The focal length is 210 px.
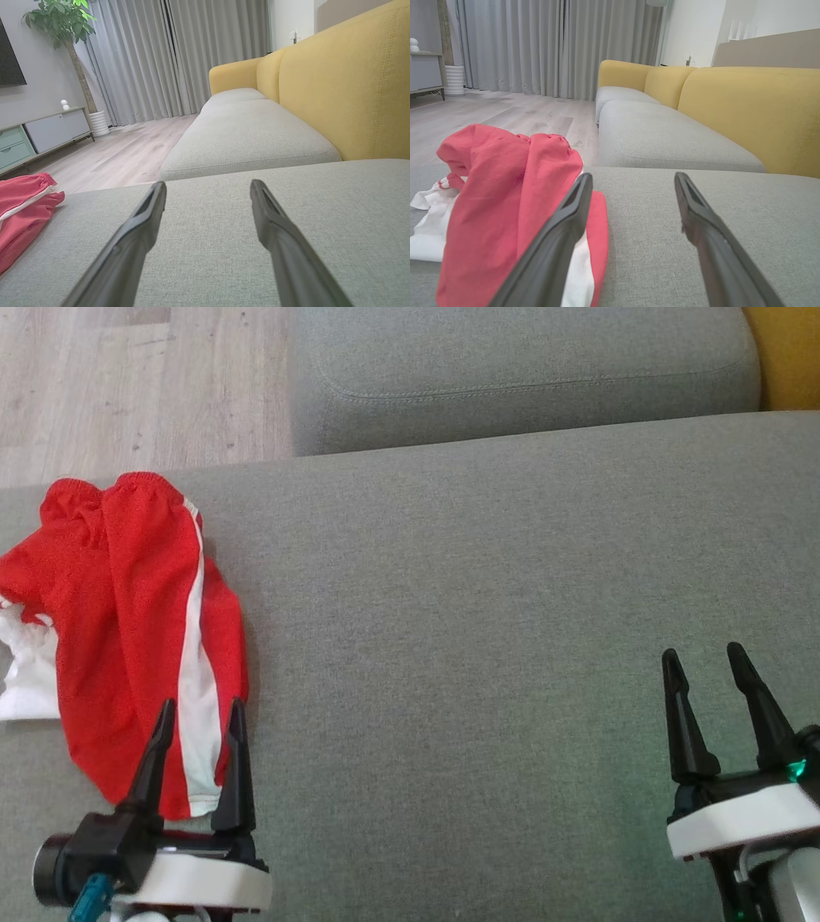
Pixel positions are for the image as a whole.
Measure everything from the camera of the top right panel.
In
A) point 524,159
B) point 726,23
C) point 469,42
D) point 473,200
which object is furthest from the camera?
point 469,42

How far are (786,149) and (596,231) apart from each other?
30.65 inches

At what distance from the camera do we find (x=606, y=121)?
3.606ft

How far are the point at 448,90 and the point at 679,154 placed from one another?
308.4cm

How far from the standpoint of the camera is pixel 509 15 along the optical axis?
3.113m

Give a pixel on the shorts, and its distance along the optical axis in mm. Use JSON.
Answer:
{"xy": [499, 204], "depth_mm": 183}

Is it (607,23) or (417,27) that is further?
(607,23)

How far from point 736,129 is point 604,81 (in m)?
2.098

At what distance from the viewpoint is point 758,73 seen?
88.4cm

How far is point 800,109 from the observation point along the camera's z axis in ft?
2.099

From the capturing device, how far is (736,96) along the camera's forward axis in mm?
961

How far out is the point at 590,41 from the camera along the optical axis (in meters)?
3.335

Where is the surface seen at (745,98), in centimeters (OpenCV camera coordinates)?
(58.8, -24.8, 89.9)

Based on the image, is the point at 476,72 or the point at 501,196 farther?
the point at 476,72

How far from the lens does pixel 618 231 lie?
250 mm

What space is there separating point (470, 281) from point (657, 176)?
0.329 meters

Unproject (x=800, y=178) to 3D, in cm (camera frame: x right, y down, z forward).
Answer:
(50.0, 6.8, 51.2)

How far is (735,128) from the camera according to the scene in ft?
3.072
